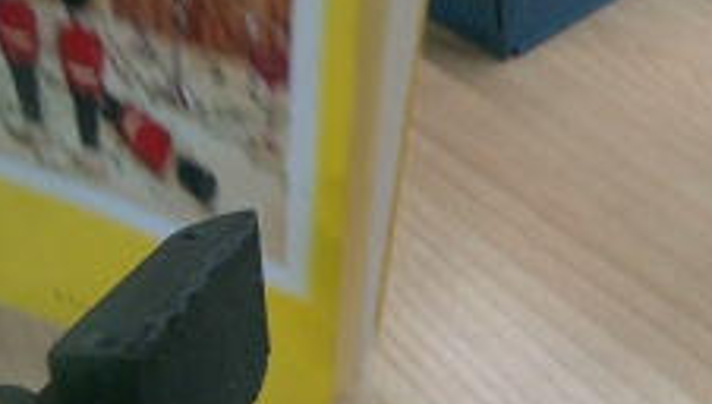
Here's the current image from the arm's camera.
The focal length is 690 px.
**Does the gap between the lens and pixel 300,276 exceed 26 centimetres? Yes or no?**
No

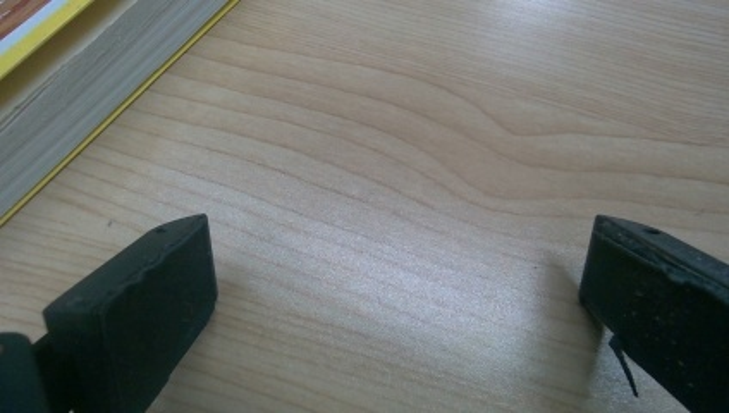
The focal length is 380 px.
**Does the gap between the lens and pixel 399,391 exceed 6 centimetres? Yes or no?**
Yes

